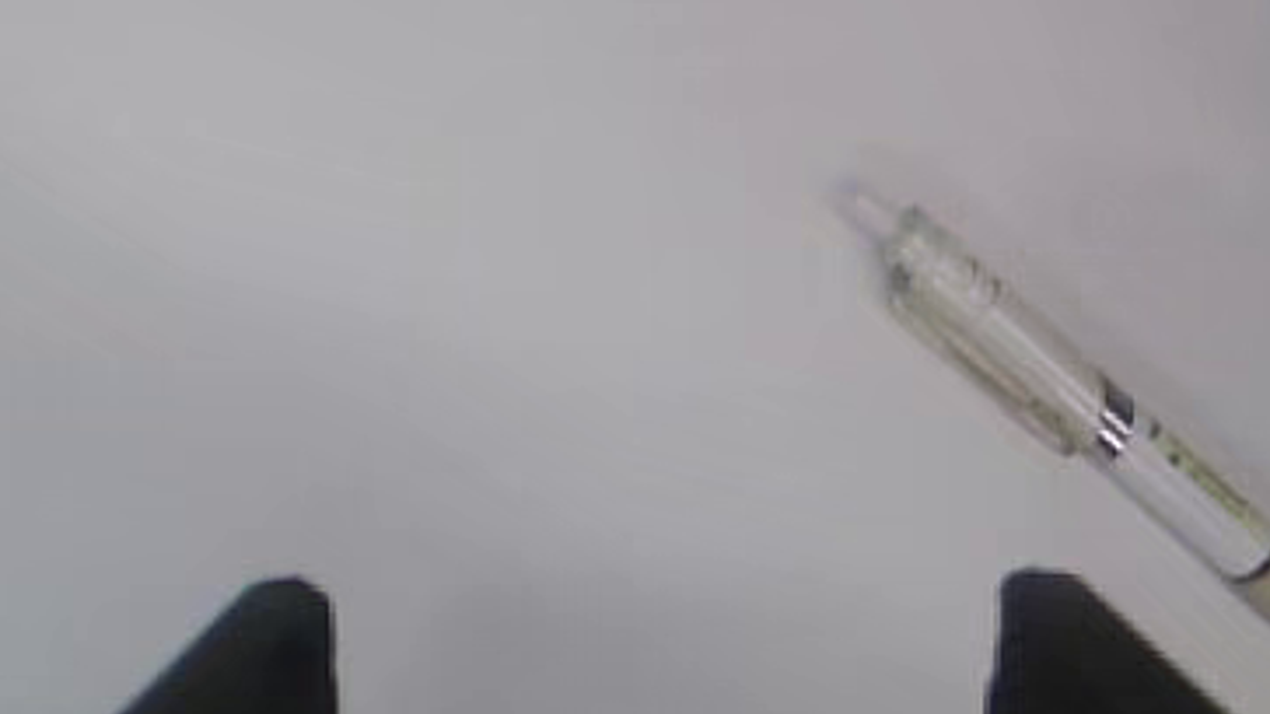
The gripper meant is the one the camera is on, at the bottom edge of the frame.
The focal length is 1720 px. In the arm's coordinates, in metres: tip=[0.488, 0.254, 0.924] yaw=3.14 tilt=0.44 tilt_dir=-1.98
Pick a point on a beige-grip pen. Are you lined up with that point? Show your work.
Beige-grip pen: at (949, 295)
Where the gripper would land: (471, 466)
Error right in the image: about 0.079 m
Error up in the image: about 0.028 m
Image right, in the arm's axes = (cos(yaw), sin(yaw)) = (cos(3.14), sin(3.14)) = (-1.000, 0.002)
Image up, in the arm's axes = (-sin(yaw), cos(yaw)) = (-0.002, -1.000)
Move = error right * image right + error up * image up = 0.079 * (-1.000, 0.002) + 0.028 * (-0.002, -1.000) = (-0.079, -0.028) m
Goal = tip + move = (0.488, 0.254) + (-0.079, -0.028) = (0.409, 0.226) m
Length of the move = sqrt((-0.079)^2 + (-0.028)^2) = 0.084 m
Lined up (within 0.02 m)? 0.084 >= 0.02, so no
